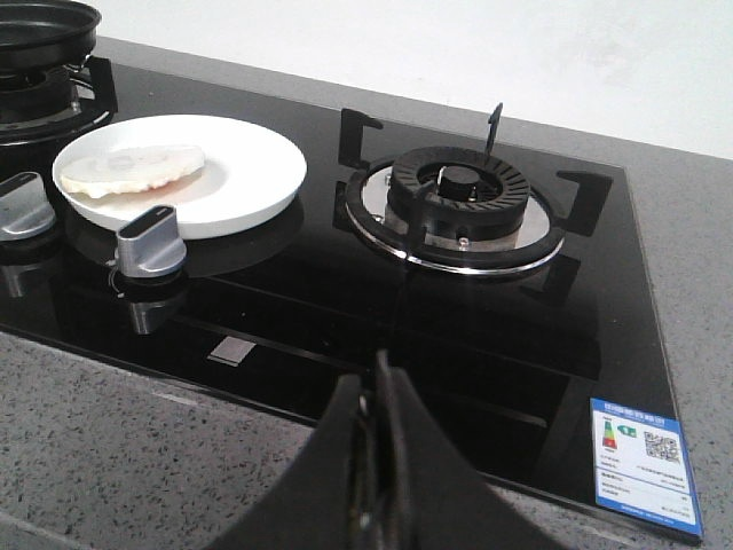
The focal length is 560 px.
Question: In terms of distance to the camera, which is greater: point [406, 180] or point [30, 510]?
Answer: point [406, 180]

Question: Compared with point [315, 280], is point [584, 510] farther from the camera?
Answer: No

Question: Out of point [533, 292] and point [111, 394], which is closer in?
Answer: point [111, 394]

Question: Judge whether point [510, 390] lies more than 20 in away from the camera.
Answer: No

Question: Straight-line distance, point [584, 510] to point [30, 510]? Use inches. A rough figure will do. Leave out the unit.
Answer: 9

